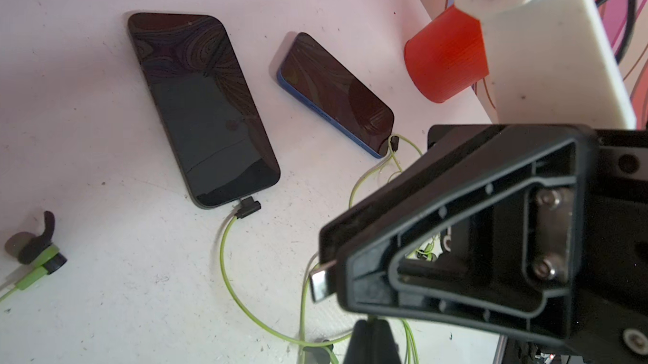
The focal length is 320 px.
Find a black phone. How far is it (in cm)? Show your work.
Pixel: (187, 59)
Endpoints: (170, 13), (241, 197)
Size in the image = √((241 − 170)² + (197 − 13)²) = 197 px
Actual size ≈ 14.9 cm
Depth = focal length × actual size / size in the image = 320 × 14.9 / 197 = 24.2 cm
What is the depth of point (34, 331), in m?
0.16
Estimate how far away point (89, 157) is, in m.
0.20
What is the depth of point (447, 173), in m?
0.10
